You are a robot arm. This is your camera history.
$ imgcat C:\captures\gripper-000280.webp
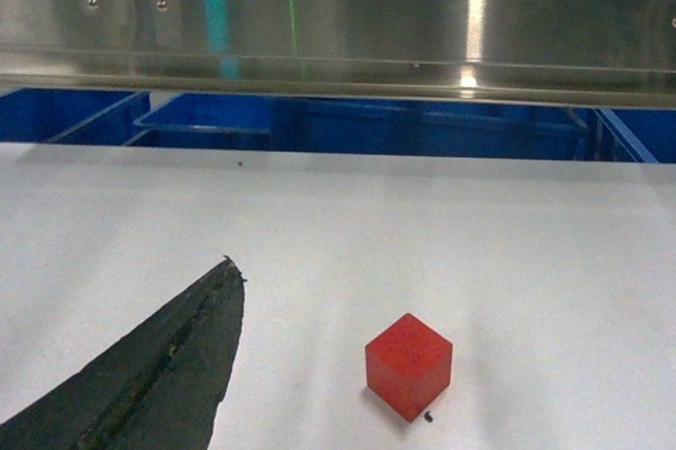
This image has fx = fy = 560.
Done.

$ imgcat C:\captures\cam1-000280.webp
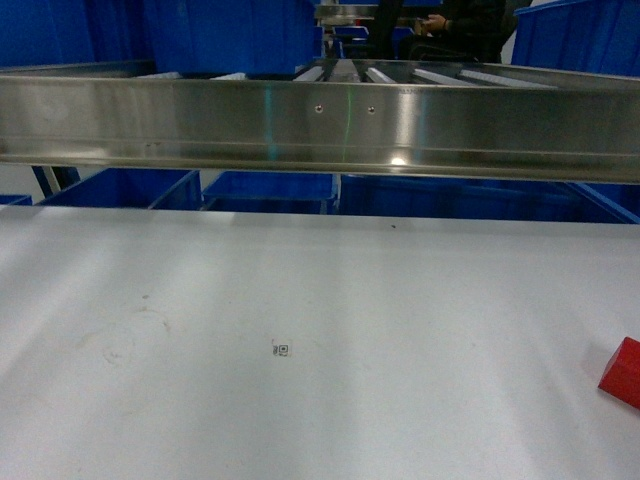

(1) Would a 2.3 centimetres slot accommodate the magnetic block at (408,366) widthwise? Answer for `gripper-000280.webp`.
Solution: no
